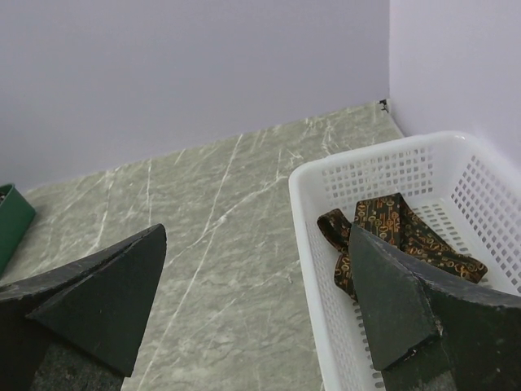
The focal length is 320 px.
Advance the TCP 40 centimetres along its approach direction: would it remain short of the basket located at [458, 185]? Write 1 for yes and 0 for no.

0

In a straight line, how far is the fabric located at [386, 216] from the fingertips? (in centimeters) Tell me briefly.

That's about 34.8 centimetres.

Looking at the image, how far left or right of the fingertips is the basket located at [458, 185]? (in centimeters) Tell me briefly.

Should be 28.1 centimetres right.

